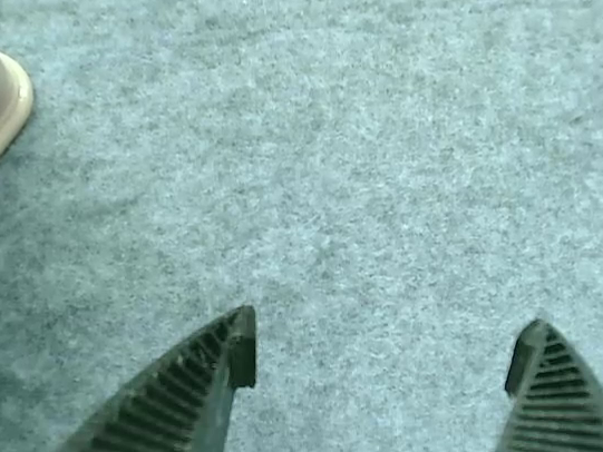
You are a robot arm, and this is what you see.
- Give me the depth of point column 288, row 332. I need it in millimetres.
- Along the camera's viewing axis, point column 288, row 332 is 161 millimetres out.
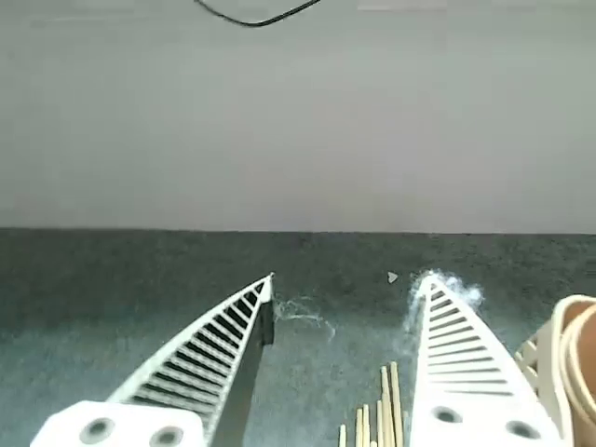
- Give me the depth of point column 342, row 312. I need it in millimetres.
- Along the camera's viewing axis, point column 342, row 312 is 421 millimetres out.
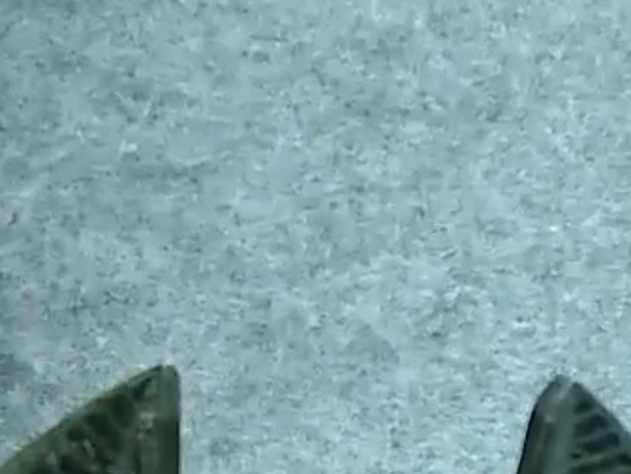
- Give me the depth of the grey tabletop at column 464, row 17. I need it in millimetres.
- Along the camera's viewing axis, the grey tabletop at column 464, row 17 is 216 millimetres out.
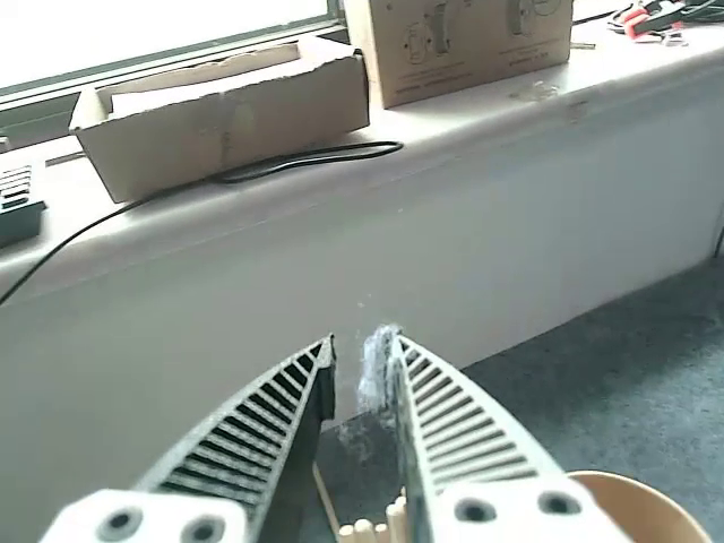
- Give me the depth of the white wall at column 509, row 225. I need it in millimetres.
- Along the camera's viewing axis, the white wall at column 509, row 225 is 458 millimetres out.
